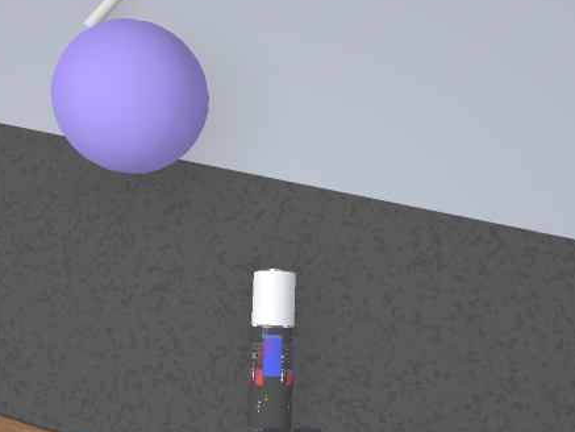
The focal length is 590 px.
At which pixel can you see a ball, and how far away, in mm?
(129,95), 232 mm

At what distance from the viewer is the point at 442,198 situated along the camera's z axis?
261 millimetres

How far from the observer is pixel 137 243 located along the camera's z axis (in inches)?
11.29

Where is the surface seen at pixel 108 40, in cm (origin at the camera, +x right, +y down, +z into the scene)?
(-7.1, -6.9, 23.5)

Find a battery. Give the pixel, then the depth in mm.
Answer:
(271, 349), 245 mm

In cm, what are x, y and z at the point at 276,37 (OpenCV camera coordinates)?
(-0.5, -8.8, 29.3)

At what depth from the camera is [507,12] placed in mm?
272

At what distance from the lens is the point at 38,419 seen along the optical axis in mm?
278

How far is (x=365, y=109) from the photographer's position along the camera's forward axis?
0.276m

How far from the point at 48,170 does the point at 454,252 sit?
20.5 centimetres

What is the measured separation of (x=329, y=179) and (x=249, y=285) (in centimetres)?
6.1

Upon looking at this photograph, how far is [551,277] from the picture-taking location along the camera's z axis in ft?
0.806

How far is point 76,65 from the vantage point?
23.4 centimetres

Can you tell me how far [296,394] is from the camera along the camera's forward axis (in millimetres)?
257
